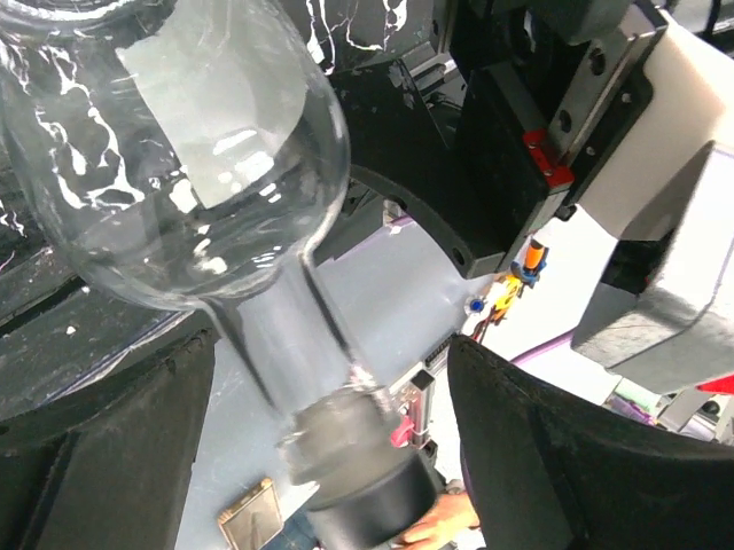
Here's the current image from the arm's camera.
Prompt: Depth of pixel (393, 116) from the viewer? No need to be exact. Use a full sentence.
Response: From the lens, pixel (393, 116) is about 20 cm away.

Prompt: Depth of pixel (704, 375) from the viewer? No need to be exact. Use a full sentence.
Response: From the lens, pixel (704, 375) is about 10 cm away.

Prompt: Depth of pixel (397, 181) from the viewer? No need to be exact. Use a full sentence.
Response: From the lens, pixel (397, 181) is about 19 cm away.

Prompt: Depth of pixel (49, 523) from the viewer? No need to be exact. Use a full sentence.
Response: From the lens, pixel (49, 523) is about 6 cm away.

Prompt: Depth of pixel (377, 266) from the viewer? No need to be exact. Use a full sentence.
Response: From the lens, pixel (377, 266) is about 53 cm away.

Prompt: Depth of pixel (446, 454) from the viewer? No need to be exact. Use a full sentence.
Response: From the lens, pixel (446, 454) is about 103 cm away.

